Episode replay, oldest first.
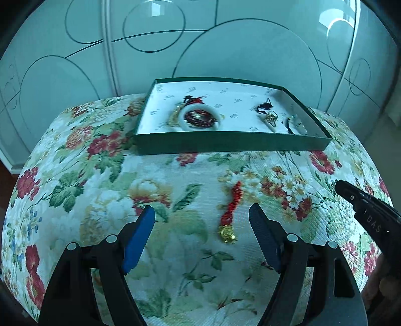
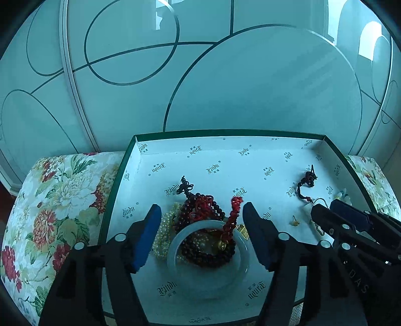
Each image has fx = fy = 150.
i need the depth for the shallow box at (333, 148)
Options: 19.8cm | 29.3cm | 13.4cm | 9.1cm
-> 19.8cm
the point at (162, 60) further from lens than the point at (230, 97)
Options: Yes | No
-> No
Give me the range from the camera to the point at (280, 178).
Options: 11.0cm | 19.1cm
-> 19.1cm
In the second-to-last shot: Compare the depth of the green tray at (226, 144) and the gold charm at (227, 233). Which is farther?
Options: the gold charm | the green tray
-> the green tray
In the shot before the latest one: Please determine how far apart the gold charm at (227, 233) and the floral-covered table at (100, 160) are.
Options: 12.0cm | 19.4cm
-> 19.4cm
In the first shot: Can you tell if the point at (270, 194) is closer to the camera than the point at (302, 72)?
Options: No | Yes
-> Yes
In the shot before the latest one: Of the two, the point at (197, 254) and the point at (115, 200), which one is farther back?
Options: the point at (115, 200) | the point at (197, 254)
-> the point at (115, 200)
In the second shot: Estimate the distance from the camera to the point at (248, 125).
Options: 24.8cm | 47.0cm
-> 24.8cm
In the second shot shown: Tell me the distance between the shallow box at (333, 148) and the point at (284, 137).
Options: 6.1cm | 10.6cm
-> 10.6cm
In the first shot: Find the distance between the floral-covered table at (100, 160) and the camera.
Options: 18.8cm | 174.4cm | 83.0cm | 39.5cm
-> 18.8cm
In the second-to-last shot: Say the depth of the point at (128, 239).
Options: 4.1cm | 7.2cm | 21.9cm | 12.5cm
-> 7.2cm
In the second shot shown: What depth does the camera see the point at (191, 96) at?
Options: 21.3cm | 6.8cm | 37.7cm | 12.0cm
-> 21.3cm
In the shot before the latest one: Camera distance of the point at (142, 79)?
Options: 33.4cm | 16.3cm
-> 33.4cm
